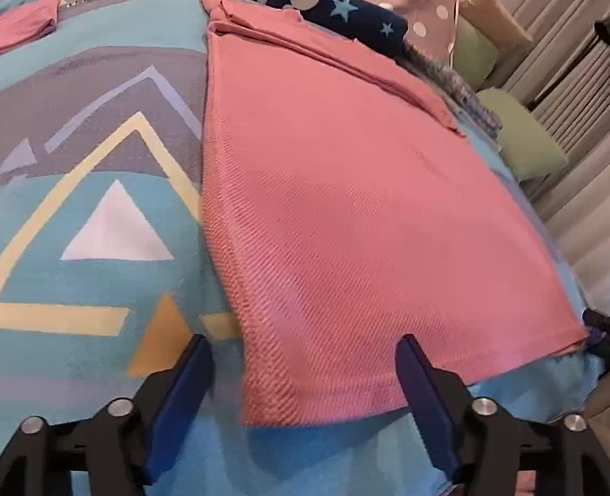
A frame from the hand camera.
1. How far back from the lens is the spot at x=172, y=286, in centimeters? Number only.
11.9
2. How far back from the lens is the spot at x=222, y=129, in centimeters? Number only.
17.3
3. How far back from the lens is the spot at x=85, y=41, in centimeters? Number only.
22.7
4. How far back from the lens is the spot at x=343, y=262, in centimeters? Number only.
14.9
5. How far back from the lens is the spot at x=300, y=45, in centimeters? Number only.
33.1
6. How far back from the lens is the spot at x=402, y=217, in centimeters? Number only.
19.7
